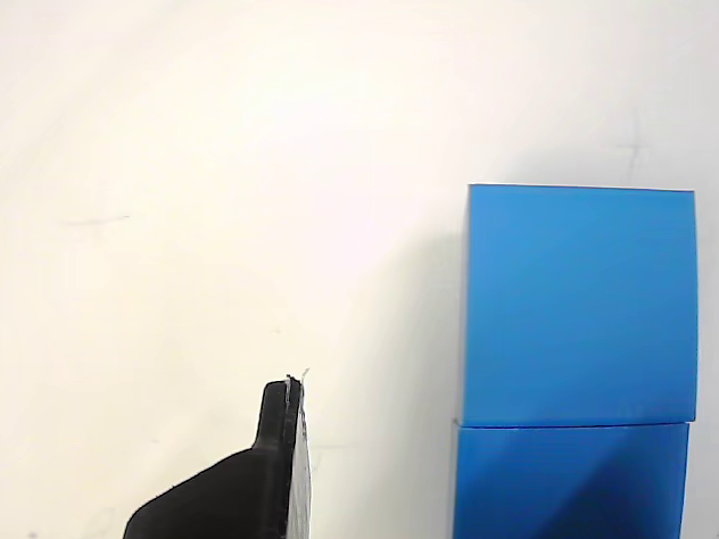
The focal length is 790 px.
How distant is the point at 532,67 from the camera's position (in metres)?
0.227

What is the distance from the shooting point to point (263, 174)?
229 millimetres

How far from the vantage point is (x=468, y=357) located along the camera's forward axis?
16.5 cm

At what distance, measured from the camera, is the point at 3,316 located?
0.230 m

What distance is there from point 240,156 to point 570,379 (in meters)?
0.121

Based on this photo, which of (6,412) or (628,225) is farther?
(6,412)

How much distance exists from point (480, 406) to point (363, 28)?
128 mm

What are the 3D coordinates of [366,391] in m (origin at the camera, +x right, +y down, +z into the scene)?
(0.002, 0.034, 0.216)

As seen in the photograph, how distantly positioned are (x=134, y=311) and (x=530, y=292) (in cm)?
12.0

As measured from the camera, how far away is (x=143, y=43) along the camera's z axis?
0.241 metres

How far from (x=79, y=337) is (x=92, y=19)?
11.0 cm

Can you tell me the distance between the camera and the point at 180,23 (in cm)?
24.1

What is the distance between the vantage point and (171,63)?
0.784ft

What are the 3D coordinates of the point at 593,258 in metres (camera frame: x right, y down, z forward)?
(0.051, -0.002, 0.167)

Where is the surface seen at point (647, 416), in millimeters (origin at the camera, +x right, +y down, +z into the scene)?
(63, 32, 159)

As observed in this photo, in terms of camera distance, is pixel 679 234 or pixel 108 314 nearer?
pixel 679 234

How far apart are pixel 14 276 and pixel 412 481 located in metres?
0.141

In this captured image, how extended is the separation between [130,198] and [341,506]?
0.368 feet

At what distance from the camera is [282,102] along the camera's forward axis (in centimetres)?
23.3

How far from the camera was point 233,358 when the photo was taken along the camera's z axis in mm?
221

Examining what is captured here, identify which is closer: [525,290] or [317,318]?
[525,290]
